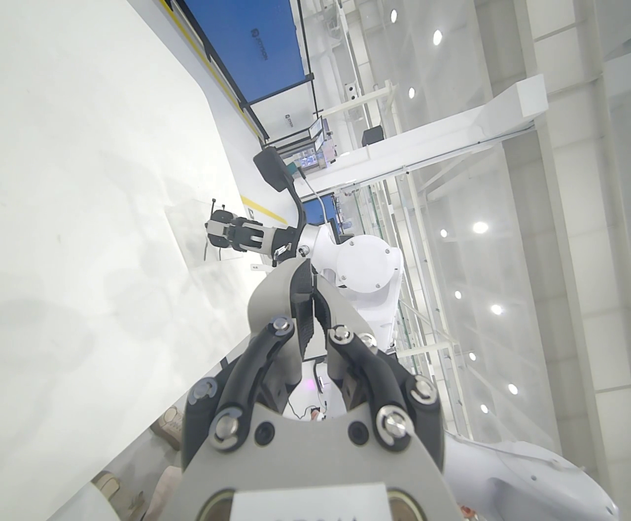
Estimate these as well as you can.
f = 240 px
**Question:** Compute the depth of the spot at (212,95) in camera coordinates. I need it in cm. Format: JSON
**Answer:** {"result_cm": 193.2}

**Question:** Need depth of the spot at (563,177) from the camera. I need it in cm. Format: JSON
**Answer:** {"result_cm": 195.5}

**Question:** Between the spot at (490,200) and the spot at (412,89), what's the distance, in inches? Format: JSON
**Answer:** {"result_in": 83.8}

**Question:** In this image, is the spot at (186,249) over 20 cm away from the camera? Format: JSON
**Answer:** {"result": true}

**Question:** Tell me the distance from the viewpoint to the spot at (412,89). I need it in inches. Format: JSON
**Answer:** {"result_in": 134.5}

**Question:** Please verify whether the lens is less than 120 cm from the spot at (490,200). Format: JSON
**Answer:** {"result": false}

